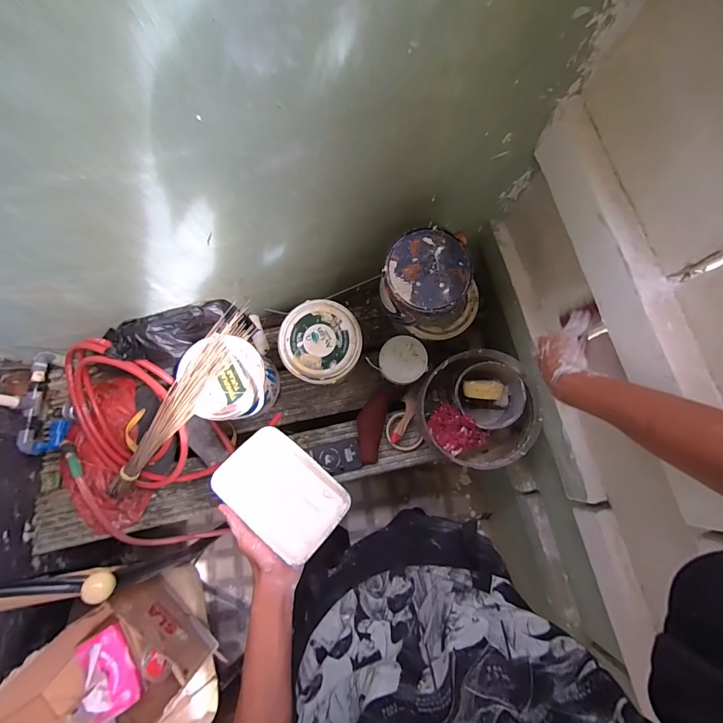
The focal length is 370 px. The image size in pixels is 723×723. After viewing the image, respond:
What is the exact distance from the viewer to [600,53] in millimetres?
469

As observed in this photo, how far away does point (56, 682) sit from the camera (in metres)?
0.863

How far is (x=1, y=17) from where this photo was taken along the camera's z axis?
0.317 metres

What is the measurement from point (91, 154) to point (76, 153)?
15mm

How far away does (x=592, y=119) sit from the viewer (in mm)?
517

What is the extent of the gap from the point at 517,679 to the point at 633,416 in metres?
0.294

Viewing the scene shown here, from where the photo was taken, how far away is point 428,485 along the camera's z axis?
1.502 meters

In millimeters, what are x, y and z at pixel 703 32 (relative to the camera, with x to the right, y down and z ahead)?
(307, -295, 331)

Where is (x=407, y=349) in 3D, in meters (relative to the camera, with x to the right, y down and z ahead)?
(0.105, -0.029, 0.862)

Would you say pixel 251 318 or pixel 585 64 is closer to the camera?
pixel 585 64

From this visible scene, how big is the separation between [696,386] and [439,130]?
1.564ft

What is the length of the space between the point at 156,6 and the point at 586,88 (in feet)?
1.740

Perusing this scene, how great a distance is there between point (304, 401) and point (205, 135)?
67.5 cm

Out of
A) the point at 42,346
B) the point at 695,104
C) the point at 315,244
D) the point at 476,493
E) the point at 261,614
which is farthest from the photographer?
the point at 476,493

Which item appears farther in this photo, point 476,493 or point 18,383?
point 476,493

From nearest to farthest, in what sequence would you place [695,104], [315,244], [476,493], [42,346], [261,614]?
[695,104]
[261,614]
[315,244]
[42,346]
[476,493]

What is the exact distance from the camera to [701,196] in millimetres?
396

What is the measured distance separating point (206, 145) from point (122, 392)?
78.7 cm

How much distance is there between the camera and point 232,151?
1.637 ft

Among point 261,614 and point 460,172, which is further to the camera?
point 460,172

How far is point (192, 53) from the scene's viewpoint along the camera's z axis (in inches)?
14.82

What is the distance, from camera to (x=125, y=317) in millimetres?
865

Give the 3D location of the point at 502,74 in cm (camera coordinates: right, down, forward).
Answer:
(17.9, -36.7, 47.3)
